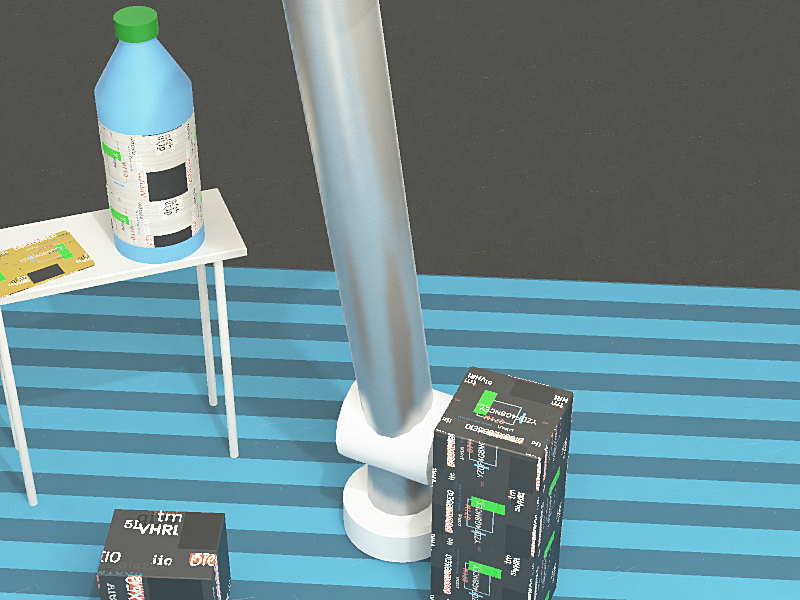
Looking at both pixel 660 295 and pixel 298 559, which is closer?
pixel 298 559

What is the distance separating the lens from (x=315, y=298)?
1.507 meters

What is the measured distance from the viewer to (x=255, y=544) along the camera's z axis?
125.2 cm

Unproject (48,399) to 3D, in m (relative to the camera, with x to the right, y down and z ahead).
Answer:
(-0.308, 0.087, 1.390)

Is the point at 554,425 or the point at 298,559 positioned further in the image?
the point at 298,559

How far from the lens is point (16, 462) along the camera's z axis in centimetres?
132.7

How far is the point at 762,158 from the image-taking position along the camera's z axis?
3356 mm

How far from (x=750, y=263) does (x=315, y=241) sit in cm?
84.3

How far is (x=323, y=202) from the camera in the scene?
1.010 meters

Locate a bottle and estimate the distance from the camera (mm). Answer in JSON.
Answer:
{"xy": [149, 145], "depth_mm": 1123}

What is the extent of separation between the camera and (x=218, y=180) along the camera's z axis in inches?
129.36

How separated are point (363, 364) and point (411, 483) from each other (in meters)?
0.136

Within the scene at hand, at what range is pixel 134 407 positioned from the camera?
1.382 meters

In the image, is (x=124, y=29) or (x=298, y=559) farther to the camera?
(x=298, y=559)

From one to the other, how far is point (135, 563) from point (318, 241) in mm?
2004

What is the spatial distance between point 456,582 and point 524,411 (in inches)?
5.89

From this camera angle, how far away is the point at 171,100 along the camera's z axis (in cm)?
111.4

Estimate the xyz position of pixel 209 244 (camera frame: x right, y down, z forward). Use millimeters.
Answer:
(-145, -42, 1206)
